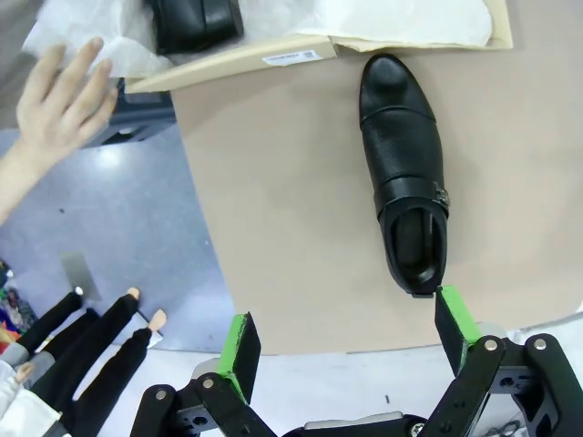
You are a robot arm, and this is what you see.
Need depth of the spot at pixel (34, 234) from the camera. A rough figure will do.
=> Around 190 cm
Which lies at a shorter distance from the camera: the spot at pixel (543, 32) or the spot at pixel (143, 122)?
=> The spot at pixel (543, 32)
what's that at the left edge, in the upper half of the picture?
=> it's a person's hand with the fingers spread.
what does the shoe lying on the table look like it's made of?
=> shiny black leather
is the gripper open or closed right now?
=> it's open
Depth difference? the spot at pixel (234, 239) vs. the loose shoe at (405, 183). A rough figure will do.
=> Around 16 cm
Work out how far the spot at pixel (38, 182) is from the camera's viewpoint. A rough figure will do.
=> Around 170 cm
